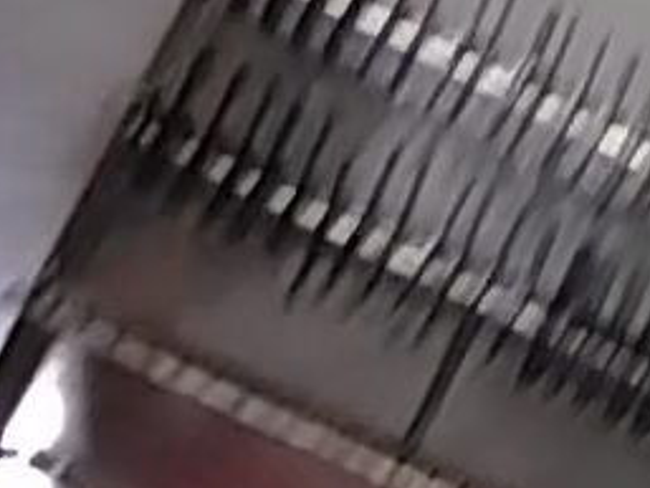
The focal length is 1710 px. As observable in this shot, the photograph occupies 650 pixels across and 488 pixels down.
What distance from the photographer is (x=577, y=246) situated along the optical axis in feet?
2.06

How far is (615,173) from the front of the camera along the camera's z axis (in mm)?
628

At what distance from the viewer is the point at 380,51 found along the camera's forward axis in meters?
0.63

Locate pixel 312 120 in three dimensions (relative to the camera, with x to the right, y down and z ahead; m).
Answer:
(-0.004, -0.044, 0.621)

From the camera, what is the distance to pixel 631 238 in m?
0.63

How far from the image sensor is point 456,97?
0.63 metres

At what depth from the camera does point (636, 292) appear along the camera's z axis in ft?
2.07

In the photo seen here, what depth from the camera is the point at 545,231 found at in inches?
24.69

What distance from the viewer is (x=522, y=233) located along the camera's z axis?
627mm

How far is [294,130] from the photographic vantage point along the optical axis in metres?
0.62

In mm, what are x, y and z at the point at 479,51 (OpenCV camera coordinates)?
(57, -71, 633)
